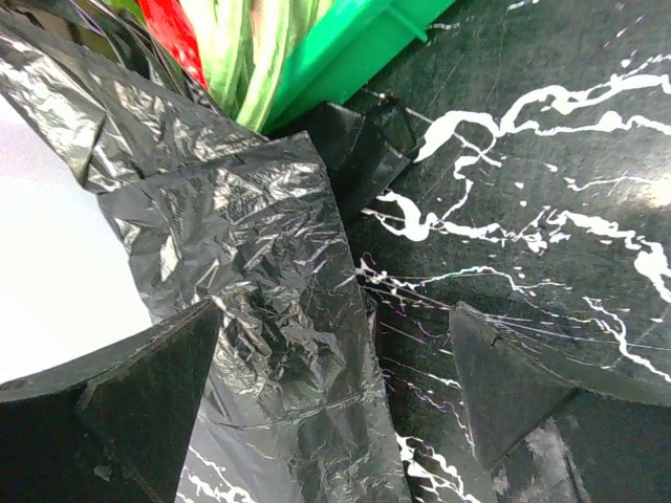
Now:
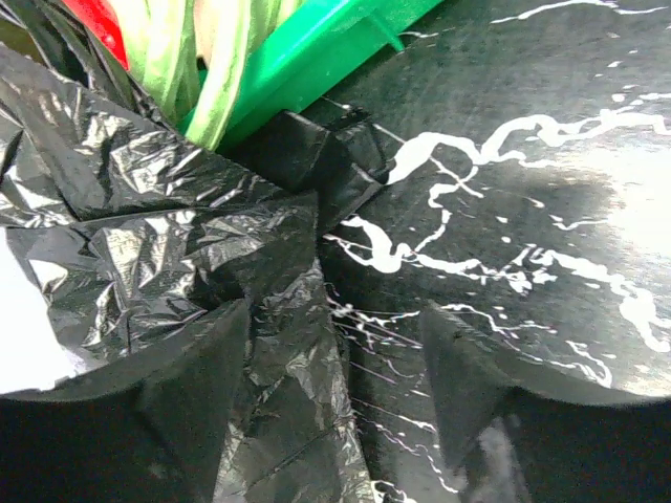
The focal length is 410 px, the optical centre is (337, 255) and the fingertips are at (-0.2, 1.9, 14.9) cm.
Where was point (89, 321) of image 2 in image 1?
[156, 265]
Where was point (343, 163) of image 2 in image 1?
[376, 143]
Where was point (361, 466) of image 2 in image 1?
[389, 428]
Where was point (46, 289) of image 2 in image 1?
[127, 242]
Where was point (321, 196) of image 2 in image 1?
[359, 174]
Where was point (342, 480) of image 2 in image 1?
[370, 438]
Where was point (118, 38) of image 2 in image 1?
[196, 48]
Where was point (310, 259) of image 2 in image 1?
[334, 225]
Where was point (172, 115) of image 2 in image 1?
[233, 104]
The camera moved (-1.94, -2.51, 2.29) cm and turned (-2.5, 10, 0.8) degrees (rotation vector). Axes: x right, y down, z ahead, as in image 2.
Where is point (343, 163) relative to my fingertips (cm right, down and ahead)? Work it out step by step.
Same point in image 1: (376, 143)
Lens distortion: small
Corrected for the turn = (376, 143) rotated by (2.5, -10, -0.8) degrees = (303, 124)
Shift in x = 303 − 343 = -40 px
Pixels from centre = 303 − 337 = -34 px
Depth = (focal length × move right − pixels from centre × move ahead) ÷ shift = (410 × (-1.94) − (-34) × 2.29) ÷ (-40) = (-795.4 − (-77.86)) ÷ (-40) = -717.54 ÷ (-40) = 17.9 cm
Right of the camera = (x − centre x) × depth ÷ focal length = (343 − 337) × 17.9 ÷ 410 = 0.3 cm
Down from the camera = (y − centre y) × depth ÷ focal length = (163 − 255) × 17.9 ÷ 410 = -4.0 cm
Offset = (right, down, depth) − fingertips = (0.3, -4.0, 17.9) − (-0.2, 1.9, 14.9) = (0.5, -5.9, 3.0) cm
Would closing now pinch that exact spot? no
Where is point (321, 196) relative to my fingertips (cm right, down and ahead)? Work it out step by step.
Same point in image 1: (359, 174)
Lens distortion: small
Corrected for the turn = (359, 174) rotated by (2.5, -10, -0.8) degrees = (286, 155)
Shift in y = 155 − 196 = -41 px
Pixels from centre = 155 − 255 = -100 px
Depth = (focal length × move down − pixels from centre × move ahead) ÷ shift = (410 × (-2.51) − (-100) × 2.29) ÷ (-41) = (-1029.1 − (-229)) ÷ (-41) = -800.1 ÷ (-41) = 19.5 cm
Right of the camera = (x − centre x) × depth ÷ focal length = (321 − 337) × 19.5 ÷ 410 = -0.8 cm
Down from the camera = (y − centre y) × depth ÷ focal length = (196 − 255) × 19.5 ÷ 410 = -2.8 cm
Offset = (right, down, depth) − fingertips = (-0.8, -2.8, 19.5) − (-0.2, 1.9, 14.9) = (-0.6, -4.7, 4.6) cm
Would closing now pinch that exact spot? no
